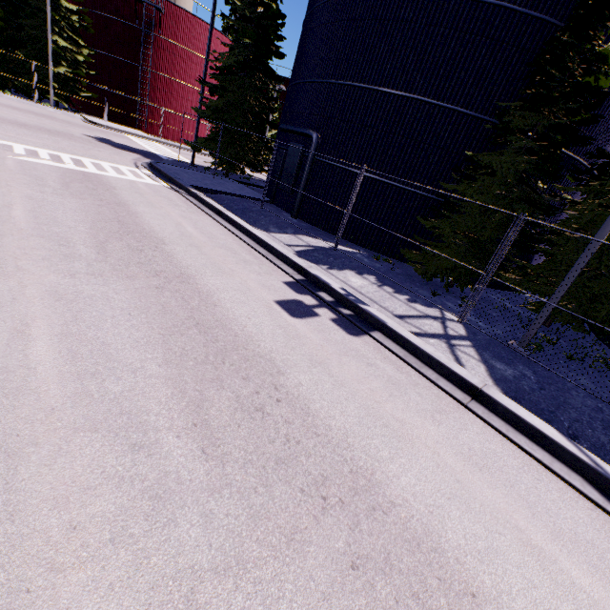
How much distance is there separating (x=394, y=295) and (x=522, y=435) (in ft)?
17.1

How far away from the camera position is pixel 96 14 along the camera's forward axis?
2989cm

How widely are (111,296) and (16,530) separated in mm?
3435

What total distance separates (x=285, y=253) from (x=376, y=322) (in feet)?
11.9

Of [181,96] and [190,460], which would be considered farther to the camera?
[181,96]

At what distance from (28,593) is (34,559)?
0.19 meters

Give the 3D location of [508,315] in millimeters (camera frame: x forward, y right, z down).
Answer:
(11242, 7501, 369)

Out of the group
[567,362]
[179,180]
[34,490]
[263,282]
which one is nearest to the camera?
[34,490]

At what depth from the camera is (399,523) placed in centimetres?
300

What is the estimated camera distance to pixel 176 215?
998cm

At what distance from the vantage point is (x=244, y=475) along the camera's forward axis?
296cm

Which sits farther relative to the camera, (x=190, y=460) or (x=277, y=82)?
(x=277, y=82)

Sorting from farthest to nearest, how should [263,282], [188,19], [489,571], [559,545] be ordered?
[188,19] > [263,282] > [559,545] > [489,571]

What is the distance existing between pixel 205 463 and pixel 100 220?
7222 millimetres

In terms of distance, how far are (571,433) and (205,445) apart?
6.53m

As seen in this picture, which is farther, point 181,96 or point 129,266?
point 181,96

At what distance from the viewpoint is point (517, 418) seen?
195 inches

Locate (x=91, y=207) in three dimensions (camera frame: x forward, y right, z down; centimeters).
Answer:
(827, -577, -265)

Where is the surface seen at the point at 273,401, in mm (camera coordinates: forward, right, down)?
(3934, -412, 1248)

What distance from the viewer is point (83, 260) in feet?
18.5

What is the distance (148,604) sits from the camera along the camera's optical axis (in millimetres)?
1991

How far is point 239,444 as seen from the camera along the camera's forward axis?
3236 millimetres

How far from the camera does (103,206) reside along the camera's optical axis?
339 inches
